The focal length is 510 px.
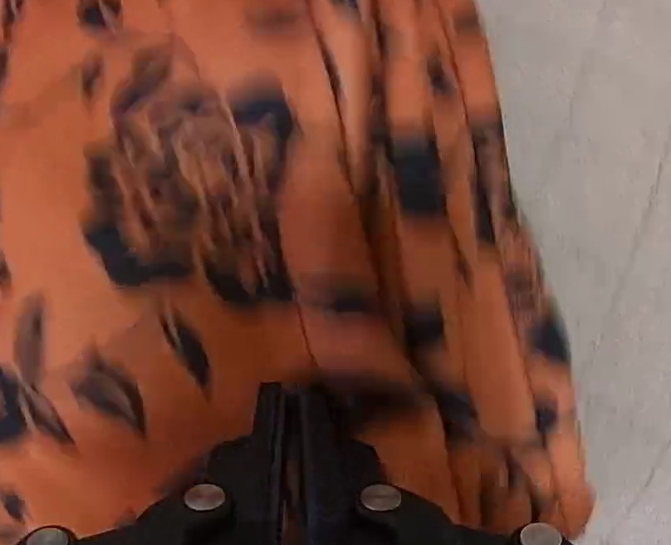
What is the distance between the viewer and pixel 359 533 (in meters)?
0.070

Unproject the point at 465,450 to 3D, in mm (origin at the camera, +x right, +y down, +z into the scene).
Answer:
(31, 42, 113)

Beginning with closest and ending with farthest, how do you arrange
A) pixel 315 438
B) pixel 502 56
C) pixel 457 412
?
pixel 315 438 < pixel 457 412 < pixel 502 56

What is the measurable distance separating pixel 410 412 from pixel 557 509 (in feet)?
0.152

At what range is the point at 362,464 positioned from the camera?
85 millimetres

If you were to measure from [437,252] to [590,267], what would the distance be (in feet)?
0.177

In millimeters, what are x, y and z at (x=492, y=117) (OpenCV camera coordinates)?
(41, -40, 125)

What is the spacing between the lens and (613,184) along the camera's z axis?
5.31 inches

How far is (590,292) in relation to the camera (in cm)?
13.4

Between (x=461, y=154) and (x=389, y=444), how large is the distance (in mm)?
68

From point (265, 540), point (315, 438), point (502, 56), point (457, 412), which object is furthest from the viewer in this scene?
point (502, 56)

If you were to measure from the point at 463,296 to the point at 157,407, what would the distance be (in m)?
0.074

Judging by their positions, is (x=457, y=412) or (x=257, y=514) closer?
(x=257, y=514)

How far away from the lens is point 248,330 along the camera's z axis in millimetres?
111

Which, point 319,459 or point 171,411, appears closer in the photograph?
point 319,459

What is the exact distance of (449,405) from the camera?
0.115 m

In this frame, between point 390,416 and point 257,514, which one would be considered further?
point 390,416

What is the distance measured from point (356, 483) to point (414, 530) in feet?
0.052

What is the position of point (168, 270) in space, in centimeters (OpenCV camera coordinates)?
(-3.8, 0.0, 11.2)

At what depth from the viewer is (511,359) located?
114 mm

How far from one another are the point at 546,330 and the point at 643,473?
5.7cm

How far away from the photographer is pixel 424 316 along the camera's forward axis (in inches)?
4.52

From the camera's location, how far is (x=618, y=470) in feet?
0.401
